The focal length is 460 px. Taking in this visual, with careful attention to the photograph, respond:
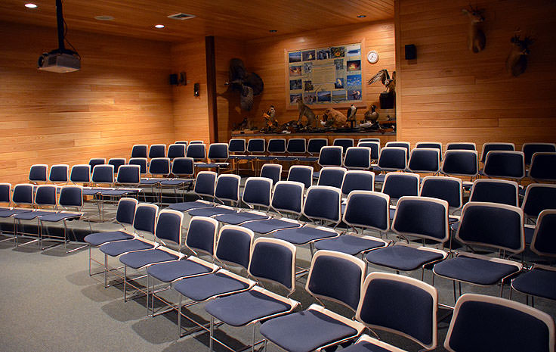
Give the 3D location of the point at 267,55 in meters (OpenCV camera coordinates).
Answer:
(-0.28, -3.07, 11.76)

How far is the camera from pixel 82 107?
9859mm

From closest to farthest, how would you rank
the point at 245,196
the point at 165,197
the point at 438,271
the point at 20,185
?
the point at 438,271 → the point at 245,196 → the point at 20,185 → the point at 165,197

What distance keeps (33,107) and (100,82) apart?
1.65 m

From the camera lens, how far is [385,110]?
33.1 ft

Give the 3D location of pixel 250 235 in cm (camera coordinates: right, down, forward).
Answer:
(-23, 49, 381)

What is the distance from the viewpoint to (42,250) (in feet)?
20.9

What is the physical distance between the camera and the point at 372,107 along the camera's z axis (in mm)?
9602

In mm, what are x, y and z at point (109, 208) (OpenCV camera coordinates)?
(-3014, 582, 8250)

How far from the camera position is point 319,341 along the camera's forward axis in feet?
8.79

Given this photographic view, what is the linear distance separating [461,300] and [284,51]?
32.2 feet

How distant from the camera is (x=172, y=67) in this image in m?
11.8

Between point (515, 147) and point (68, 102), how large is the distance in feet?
28.1

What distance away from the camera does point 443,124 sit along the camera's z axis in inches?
313

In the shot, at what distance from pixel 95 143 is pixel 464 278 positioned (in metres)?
8.75

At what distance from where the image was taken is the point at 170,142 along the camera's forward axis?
11859 mm

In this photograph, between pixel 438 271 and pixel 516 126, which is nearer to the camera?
pixel 438 271

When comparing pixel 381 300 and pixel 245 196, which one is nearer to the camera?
pixel 381 300

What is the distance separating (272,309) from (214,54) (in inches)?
350

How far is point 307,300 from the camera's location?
4.19 metres

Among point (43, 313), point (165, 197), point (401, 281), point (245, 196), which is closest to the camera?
point (401, 281)

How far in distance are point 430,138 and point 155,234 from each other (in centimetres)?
531
